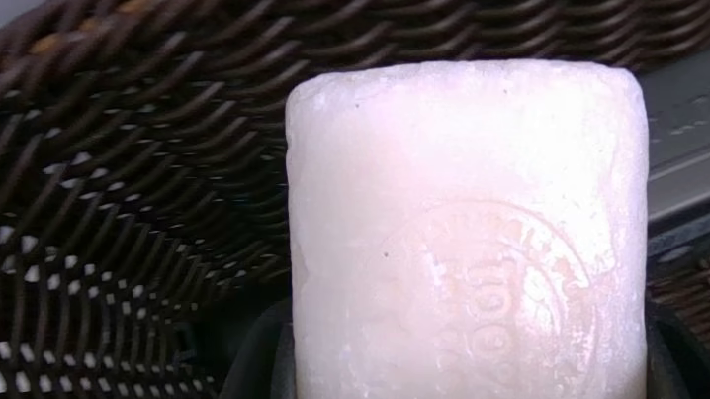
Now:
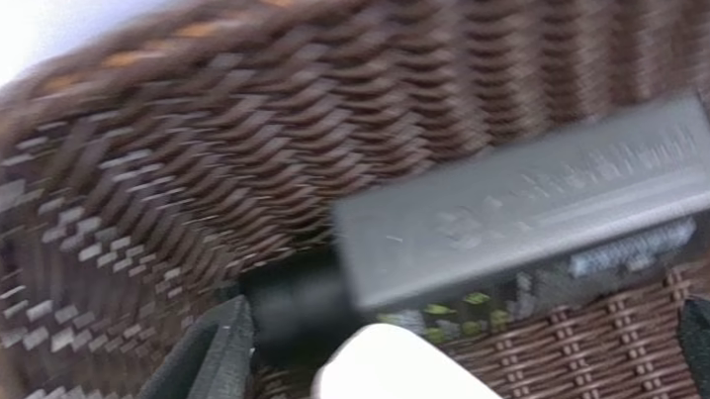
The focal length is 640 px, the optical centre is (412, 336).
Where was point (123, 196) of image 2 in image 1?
[69, 207]
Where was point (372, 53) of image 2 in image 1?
[353, 26]
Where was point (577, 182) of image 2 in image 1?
hidden
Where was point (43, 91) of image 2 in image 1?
out of view
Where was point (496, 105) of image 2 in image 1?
hidden
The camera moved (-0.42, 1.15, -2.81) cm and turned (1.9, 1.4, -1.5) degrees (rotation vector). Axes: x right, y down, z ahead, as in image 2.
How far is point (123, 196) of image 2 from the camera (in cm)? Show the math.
Match in image 1: (69, 207)
Lens distortion: small
Corrected for the turn = (69, 207) rotated by (-1.9, -1.4, 1.5) degrees = (54, 218)
Parallax in x = 54 - 123 = -69 px
Pixels from centre = 54 - 412 = -358 px
Depth = (focal length · move right - pixels from centre · move ahead) / parallax = (640 · (-0.42) - (-358) · (-2.81)) / (-69) = (-268.8 - 1005.98) / (-69) = -1274.78 / (-69) = 18.5 cm
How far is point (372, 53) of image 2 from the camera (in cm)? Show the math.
Match in image 1: (353, 26)
Lens distortion: small
Corrected for the turn = (353, 26) rotated by (-1.9, -1.4, 1.5) degrees = (346, 49)
Parallax in x = 346 - 372 = -26 px
Pixels from centre = 346 - 412 = -66 px
Depth = (focal length · move right - pixels from centre · move ahead) / parallax = (640 · (-0.42) - (-66) · (-2.81)) / (-26) = (-268.8 - 185.46) / (-26) = -454.26 / (-26) = 17.5 cm
